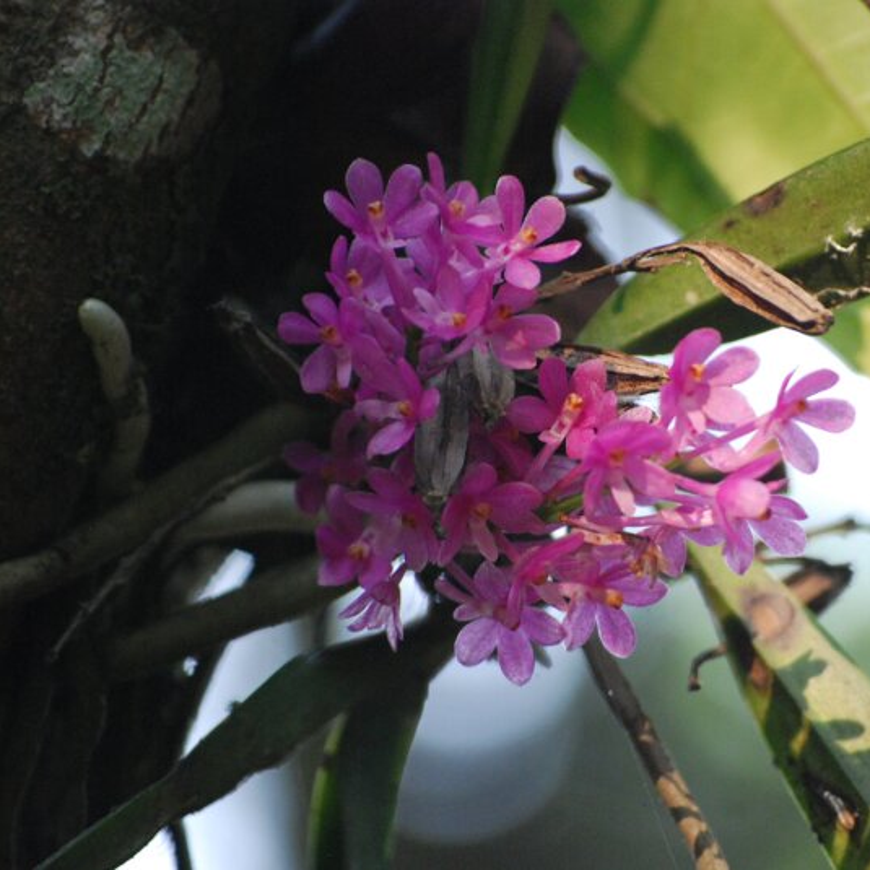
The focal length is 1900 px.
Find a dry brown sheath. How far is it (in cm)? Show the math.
Pixel: (748, 283)
Opposite edges: (652, 247), (833, 321)
Apparent size = sqrt((833 - 652)**2 + (321 - 247)**2) = 196 px
True size ~ 2.7 cm
Depth = focal length * true size / apparent size = 1900 * 2.7 / 196 = 26.2 cm
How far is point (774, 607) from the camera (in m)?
0.319
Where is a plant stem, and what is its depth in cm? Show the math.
Pixel: (220, 620)
Opposite edges: (108, 665), (345, 587)
Apparent size = sqrt((345 - 108)**2 + (665 - 587)**2) = 250 px
True size ~ 4.2 cm
Depth = focal length * true size / apparent size = 1900 * 4.2 / 250 = 31.9 cm
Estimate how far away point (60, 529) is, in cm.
29.4
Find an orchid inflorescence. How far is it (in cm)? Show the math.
Pixel: (524, 452)
Opposite edges: (304, 296), (743, 569)
Apparent size = sqrt((743 - 304)**2 + (569 - 296)**2) = 517 px
True size ~ 7.2 cm
Depth = focal length * true size / apparent size = 1900 * 7.2 / 517 = 26.5 cm
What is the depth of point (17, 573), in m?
0.284
